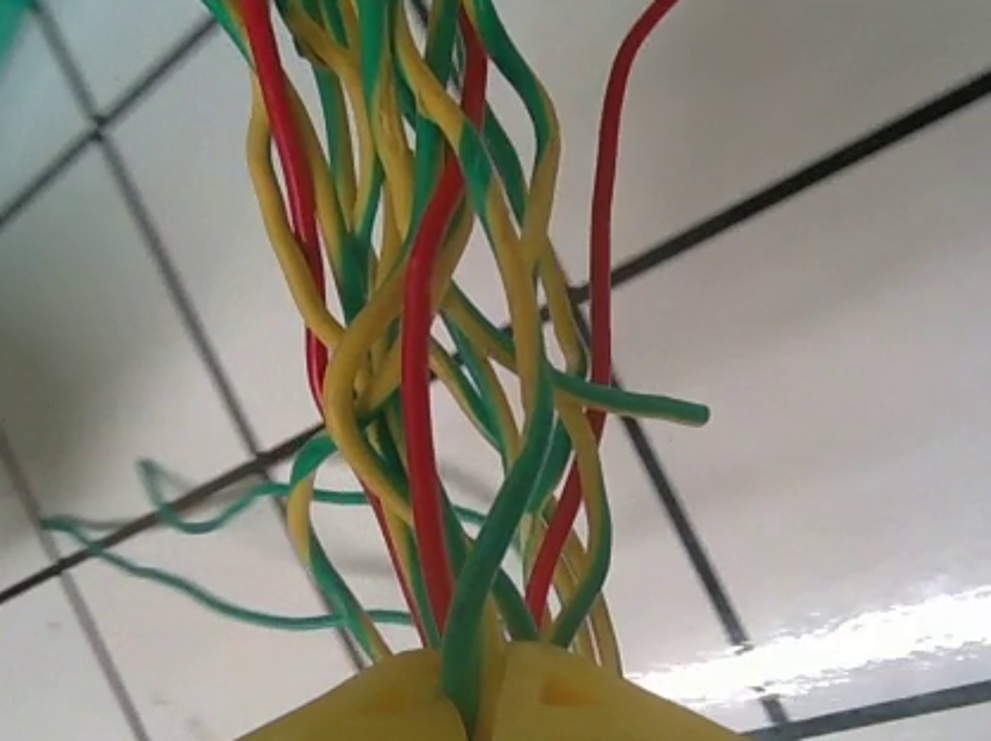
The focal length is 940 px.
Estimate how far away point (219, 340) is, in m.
0.25
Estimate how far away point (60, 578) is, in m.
0.30
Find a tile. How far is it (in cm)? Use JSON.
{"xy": [947, 478], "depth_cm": 16.9}
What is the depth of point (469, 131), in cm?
9.8
